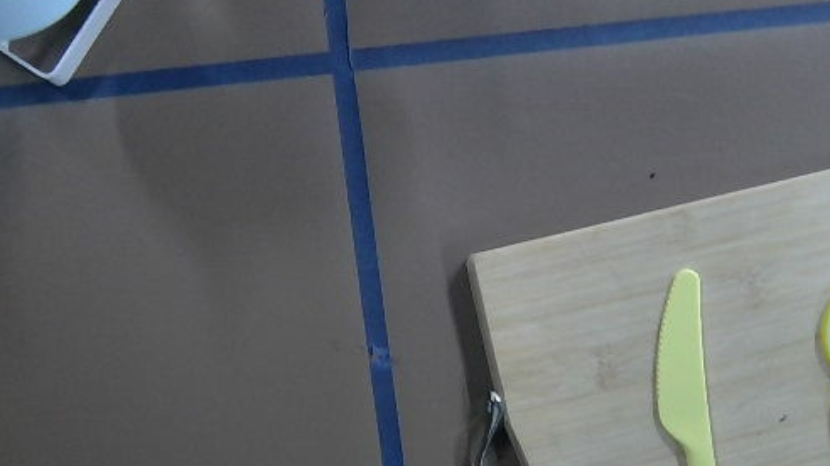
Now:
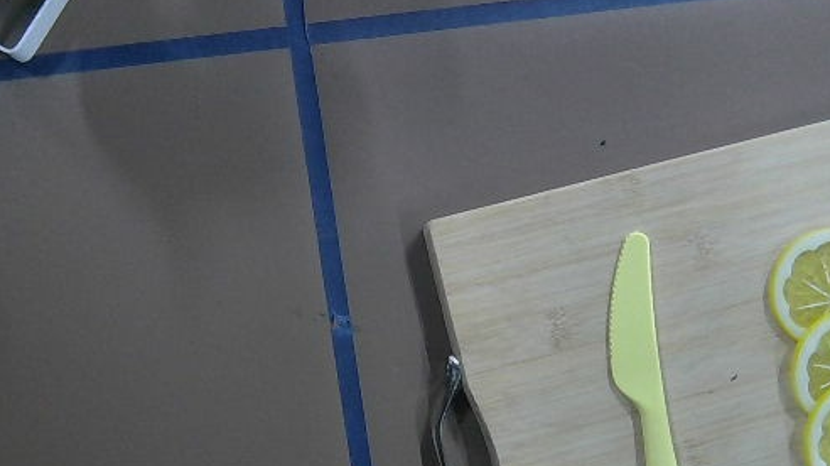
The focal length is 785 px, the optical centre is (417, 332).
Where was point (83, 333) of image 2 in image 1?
[119, 364]
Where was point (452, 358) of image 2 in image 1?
[494, 395]
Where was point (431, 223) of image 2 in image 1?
[474, 257]
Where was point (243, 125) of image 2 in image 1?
[284, 153]
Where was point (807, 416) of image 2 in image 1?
out of view
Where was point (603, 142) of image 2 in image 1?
[653, 175]
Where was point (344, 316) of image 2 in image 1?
[384, 349]
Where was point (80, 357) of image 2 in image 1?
[115, 388]
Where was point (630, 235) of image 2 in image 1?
[680, 272]
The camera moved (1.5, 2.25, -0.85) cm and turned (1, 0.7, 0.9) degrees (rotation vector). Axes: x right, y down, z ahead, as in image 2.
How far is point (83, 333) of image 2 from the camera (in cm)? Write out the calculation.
Same point in image 1: (119, 364)
Lens distortion: small
Without the rotation = (119, 364) rotated by (-1, -0.7, -0.9) degrees = (108, 383)
Disparity in y = 383 - 333 = 50 px
Pixels from centre = 383 - 332 = 51 px
Depth = (focal length × move down - pixels from centre × move ahead) / disparity = (785 × 2.25 - 51 × (-0.85)) / 50 = (1766.25 - (-43.35)) / 50 = 1809.6 / 50 = 36.2 cm
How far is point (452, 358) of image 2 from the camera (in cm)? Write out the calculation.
Same point in image 1: (494, 395)
Lens distortion: small
Without the rotation = (494, 395) rotated by (-1, -0.7, -0.9) degrees = (486, 408)
Disparity in y = 408 - 358 = 50 px
Pixels from centre = 408 - 332 = 76 px
Depth = (focal length × move down - pixels from centre × move ahead) / disparity = (785 × 2.25 - 76 × (-0.85)) / 50 = (1766.25 - (-64.6)) / 50 = 1830.85 / 50 = 36.6 cm
